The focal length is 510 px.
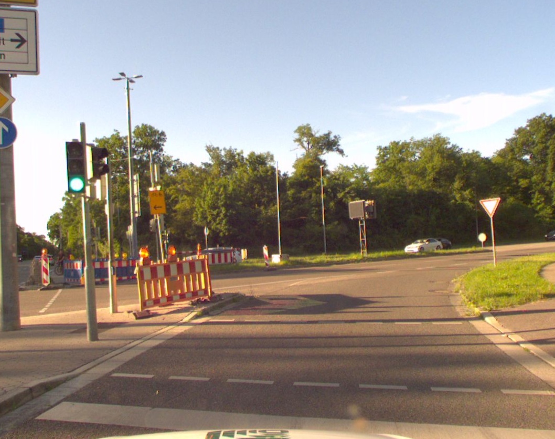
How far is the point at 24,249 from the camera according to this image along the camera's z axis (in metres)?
19.7

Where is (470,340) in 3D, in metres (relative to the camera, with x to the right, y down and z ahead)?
(2.81, 1.76, 7.68)

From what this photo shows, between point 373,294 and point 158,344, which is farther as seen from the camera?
point 373,294

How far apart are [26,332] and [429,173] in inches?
2885

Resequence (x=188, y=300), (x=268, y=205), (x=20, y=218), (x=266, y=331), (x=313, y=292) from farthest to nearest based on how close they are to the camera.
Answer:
(x=268, y=205), (x=313, y=292), (x=188, y=300), (x=20, y=218), (x=266, y=331)

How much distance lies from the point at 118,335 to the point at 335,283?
10285mm

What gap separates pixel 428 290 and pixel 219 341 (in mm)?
8464

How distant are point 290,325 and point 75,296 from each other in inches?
379

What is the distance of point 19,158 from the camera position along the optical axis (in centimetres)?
957

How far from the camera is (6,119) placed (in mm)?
9375

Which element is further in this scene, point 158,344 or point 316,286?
point 316,286

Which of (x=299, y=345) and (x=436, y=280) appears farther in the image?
(x=436, y=280)

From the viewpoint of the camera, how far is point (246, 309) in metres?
11.3

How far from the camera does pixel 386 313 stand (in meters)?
10.3

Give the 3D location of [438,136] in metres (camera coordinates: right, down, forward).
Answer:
(23.96, -12.23, 79.15)

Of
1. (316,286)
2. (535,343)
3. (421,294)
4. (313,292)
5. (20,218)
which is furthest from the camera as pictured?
(316,286)

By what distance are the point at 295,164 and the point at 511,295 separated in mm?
60304

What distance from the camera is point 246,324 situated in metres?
9.14

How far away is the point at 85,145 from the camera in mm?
8156

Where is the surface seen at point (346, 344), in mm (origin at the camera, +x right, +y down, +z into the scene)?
(981, 1797, 7457)

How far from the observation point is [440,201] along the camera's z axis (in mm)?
76737

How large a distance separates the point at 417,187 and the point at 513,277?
6493 centimetres

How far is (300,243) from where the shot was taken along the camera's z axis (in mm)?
60173
